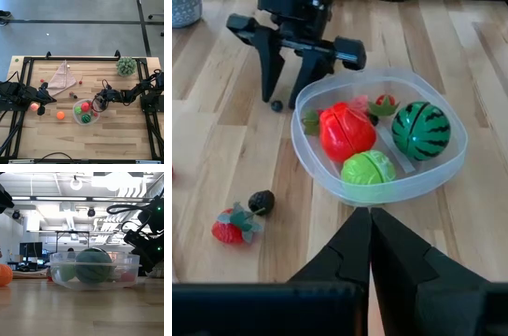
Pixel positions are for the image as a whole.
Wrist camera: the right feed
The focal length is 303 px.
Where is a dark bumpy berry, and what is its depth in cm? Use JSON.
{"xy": [262, 203], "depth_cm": 29.3}
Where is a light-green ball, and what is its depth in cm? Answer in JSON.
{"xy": [368, 168], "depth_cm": 28.5}
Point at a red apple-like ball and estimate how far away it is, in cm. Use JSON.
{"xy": [346, 131], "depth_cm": 30.5}
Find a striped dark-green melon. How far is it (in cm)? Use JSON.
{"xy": [421, 129], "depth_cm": 30.1}
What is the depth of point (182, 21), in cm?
50.0
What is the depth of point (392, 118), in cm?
38.3
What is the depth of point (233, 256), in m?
0.28
